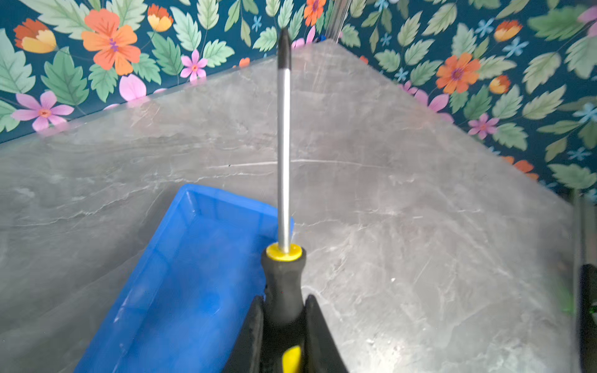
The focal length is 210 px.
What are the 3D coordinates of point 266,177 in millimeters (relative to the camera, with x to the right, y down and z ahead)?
(-35, -17, 339)

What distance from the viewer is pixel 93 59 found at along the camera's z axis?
317mm

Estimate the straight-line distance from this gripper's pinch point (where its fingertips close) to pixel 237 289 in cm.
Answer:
17.4

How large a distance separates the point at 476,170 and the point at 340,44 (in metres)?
0.512

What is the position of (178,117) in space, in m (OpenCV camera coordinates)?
(-0.193, -0.117, 0.369)

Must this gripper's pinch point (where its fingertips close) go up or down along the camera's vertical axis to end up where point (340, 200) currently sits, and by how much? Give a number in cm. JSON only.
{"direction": "up", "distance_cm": 3.1}

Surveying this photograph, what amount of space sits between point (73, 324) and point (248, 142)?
0.297 m

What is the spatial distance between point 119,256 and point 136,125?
0.204 m

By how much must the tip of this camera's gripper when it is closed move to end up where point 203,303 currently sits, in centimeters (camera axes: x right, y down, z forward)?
(-9.3, 6.9, 13.9)

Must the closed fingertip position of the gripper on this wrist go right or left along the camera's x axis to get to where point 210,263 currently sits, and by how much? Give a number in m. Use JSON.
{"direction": "left", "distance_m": 0.093}

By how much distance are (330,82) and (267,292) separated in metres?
0.534

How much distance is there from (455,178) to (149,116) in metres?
0.590

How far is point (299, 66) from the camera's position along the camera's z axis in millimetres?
529

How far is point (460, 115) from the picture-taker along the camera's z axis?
554 millimetres

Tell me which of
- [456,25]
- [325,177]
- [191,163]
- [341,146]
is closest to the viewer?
[191,163]

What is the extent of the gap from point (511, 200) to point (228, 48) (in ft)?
2.186

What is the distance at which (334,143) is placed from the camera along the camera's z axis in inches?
16.09

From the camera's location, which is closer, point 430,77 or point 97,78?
point 97,78

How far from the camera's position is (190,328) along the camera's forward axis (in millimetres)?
219

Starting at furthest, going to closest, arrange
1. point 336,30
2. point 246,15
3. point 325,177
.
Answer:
1. point 336,30
2. point 246,15
3. point 325,177

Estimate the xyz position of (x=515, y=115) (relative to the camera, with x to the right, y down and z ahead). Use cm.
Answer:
(53.2, -15.8, 48.6)

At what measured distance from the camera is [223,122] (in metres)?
0.384

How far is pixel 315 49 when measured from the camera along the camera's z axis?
1.942ft

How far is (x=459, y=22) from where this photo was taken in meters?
0.468

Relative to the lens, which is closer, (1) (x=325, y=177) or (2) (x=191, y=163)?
(2) (x=191, y=163)

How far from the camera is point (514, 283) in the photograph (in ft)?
1.071
